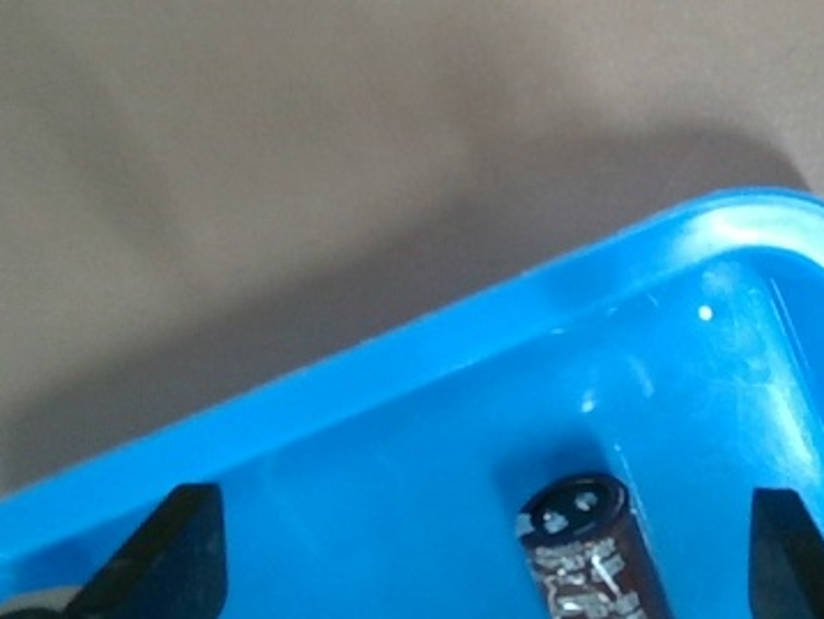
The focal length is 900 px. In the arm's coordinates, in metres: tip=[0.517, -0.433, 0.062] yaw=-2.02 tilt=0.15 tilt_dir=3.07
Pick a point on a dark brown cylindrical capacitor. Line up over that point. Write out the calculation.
Dark brown cylindrical capacitor: pixel (590, 558)
Spot straight below the gripper: (488, 383)
Gap right in the picture ~ 0.023 m
Gap up in the picture ~ -0.032 m
Picture right, in the arm's axes = (cos(yaw), sin(yaw)) = (cos(-2.02), sin(-2.02)) = (-0.434, -0.901)
Picture up, in the arm's axes = (-sin(yaw), cos(yaw)) = (0.901, -0.434)
Move = gap right * picture right + gap up * picture up = 0.023 * (-0.434, -0.901) + (-0.032) * (0.901, -0.434) = (-0.039, -0.007) m
Goal = tip + move = (0.517, -0.433) + (-0.039, -0.007) = (0.478, -0.440) m
Distance to move = sqrt((-0.039)**2 + (-0.007)**2) = 0.040 m
Already lined up (within 0.02 m)? 0.040 >= 0.02, so no
